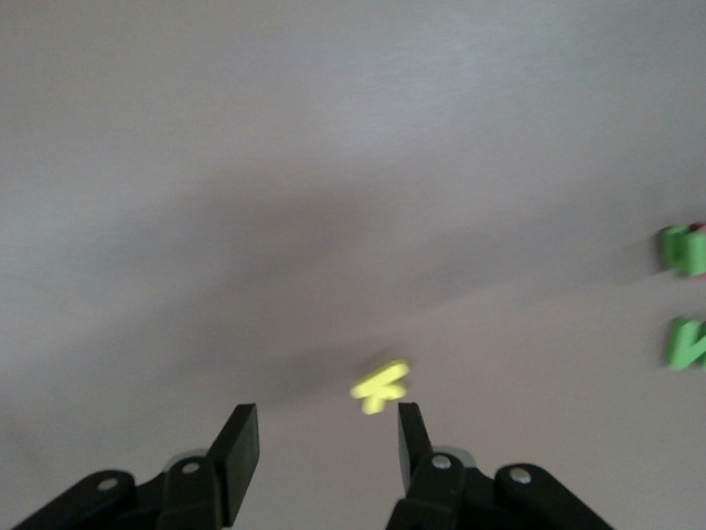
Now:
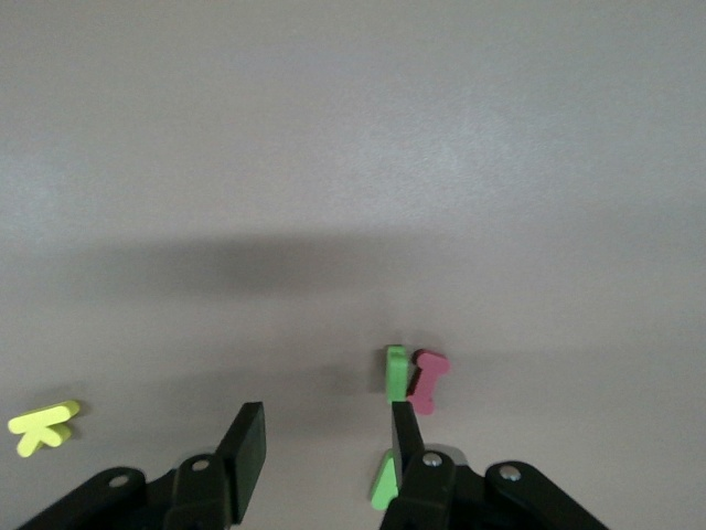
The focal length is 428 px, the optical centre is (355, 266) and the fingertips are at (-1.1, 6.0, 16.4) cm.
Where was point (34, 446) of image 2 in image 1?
[378, 403]
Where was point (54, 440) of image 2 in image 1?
[391, 394]
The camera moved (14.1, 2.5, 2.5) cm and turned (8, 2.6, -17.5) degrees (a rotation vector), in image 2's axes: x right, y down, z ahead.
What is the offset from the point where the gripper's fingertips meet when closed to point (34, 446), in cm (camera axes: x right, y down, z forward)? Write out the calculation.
In image 1: (378, 403)
Lens distortion: small
With the camera's turn undone = (378, 403) rotated by (-8, -2.6, 17.5) degrees = (305, 469)
Parallax in x = 305 - 34 = 271 px
Pixels from centre = 305 - 355 = -50 px
Depth = (focal length * move right - pixels from centre * move ahead) / parallax = (428 * 14.1 - (-50) * 2.5) / 271 = (6034.8 - (-125)) / 271 = 6159.8 / 271 = 22.7 cm
Right of the camera: about -17.2 cm
Down from the camera: about 9.6 cm
From the fingertips = (right, down, depth) - fingertips = (-17.2, 9.6, 22.7) - (-1.1, 6.0, 16.4) = (-16.1, 3.6, 6.3) cm
If I closed now, would that point be between the fingertips? no
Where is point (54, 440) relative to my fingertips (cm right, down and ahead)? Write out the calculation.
In image 1: (391, 394)
Lens distortion: small
With the camera's turn undone = (391, 394) rotated by (-8, -2.6, 17.5) degrees = (322, 464)
Parallax in x = 322 - 54 = 268 px
Pixels from centre = 322 - 355 = -33 px
Depth = (focal length * move right - pixels from centre * move ahead) / parallax = (428 * 14.1 - (-33) * 2.5) / 268 = (6034.8 - (-82.5)) / 268 = 6117.3 / 268 = 22.8 cm
Right of the camera: about -16.2 cm
Down from the camera: about 9.3 cm
From the fingertips = (right, down, depth) - fingertips = (-16.2, 9.3, 22.8) - (-1.1, 6.0, 16.4) = (-15.1, 3.3, 6.4) cm
If I closed now, would that point be between the fingertips? no
